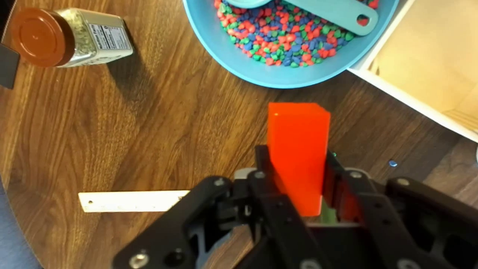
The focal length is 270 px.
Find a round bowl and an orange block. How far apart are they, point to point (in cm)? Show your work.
Round bowl: at (279, 77), depth ≈ 25.1 cm
Orange block: at (299, 120), depth ≈ 14.5 cm
Gap across the image ≈ 4.6 cm
Depth gap = 25.1 - 14.5 = 10.6 cm
Total distance = √(gap across the image² + depth gap²) = √(4.6² + 10.6²) = 11.6 cm
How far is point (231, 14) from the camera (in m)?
0.26
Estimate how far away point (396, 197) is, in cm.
11.6
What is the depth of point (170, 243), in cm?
8.5
